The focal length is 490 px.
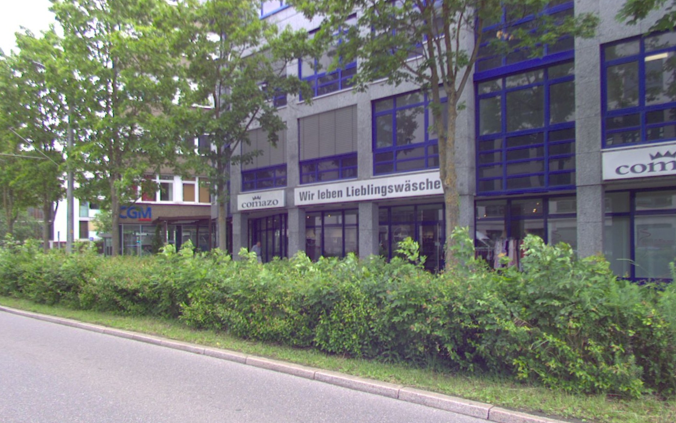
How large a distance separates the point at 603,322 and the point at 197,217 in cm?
3099

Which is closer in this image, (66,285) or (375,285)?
(375,285)

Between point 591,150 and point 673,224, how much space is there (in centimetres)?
384

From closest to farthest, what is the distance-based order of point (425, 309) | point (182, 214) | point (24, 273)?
point (425, 309), point (24, 273), point (182, 214)

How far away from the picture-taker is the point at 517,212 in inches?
775

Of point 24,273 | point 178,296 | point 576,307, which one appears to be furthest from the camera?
point 24,273

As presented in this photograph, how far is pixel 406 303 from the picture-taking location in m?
5.48

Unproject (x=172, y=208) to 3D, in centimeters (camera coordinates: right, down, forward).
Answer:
(-1117, -22, 3244)

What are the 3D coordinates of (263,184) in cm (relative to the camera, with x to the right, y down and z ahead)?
(-339, -119, 2193)

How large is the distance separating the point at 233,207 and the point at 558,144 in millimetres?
14177

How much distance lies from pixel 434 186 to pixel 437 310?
37.3ft

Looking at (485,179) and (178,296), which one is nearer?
(178,296)

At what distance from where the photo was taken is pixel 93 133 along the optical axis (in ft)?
82.8

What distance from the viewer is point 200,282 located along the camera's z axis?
27.7 feet

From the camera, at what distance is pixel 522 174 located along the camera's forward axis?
1531 cm

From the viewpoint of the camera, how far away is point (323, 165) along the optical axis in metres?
19.7

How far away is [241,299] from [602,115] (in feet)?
36.4

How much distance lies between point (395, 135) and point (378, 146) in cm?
145

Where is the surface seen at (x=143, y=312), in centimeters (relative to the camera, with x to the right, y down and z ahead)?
(-391, 197, 951)

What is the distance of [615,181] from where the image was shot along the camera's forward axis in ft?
43.1

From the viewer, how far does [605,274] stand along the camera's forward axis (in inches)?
196

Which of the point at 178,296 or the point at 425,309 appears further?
the point at 178,296

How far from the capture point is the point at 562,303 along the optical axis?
471 cm
